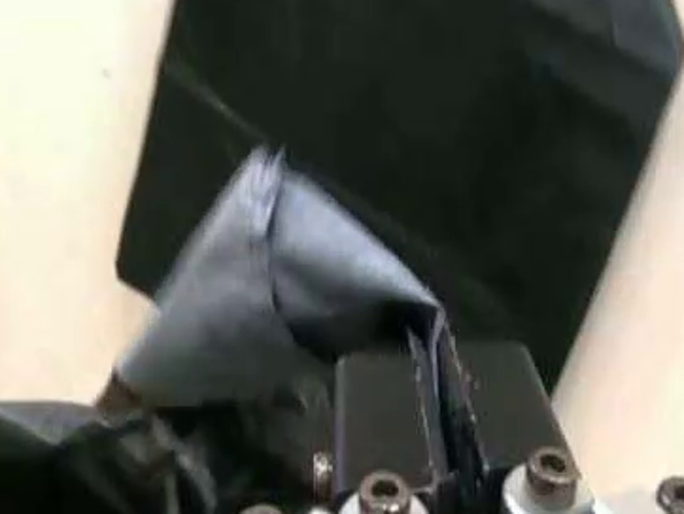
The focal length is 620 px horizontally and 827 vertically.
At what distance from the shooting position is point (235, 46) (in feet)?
1.376

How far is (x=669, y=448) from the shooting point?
34.3cm

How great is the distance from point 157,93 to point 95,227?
0.536 ft

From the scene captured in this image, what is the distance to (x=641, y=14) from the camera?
32.1cm

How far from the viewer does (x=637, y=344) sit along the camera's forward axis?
1.140 ft

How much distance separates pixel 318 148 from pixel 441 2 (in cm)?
10.1

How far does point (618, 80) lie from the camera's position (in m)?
0.324

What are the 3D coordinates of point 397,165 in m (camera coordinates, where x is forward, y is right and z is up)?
(0.379, 0.034, 0.041)

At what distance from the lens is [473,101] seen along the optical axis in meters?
0.356

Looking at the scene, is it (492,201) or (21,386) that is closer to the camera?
(492,201)

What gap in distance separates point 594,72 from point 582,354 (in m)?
0.123

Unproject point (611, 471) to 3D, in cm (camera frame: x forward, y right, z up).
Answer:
(36.1, 16.3, -9.7)

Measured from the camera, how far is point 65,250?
58.5 centimetres

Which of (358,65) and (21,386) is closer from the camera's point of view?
(358,65)

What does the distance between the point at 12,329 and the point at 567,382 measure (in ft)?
1.823

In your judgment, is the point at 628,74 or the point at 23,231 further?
the point at 23,231

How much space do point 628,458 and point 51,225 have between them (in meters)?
0.519

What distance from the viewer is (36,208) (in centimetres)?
60.0

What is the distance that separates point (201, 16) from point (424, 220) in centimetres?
18.7

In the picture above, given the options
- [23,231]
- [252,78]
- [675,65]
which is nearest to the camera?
[675,65]

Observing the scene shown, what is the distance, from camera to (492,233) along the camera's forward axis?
14.08 inches

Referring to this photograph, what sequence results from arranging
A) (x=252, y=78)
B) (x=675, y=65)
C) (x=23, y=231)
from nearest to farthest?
1. (x=675, y=65)
2. (x=252, y=78)
3. (x=23, y=231)

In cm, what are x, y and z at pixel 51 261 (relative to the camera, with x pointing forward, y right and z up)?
(59.8, -28.2, -0.4)
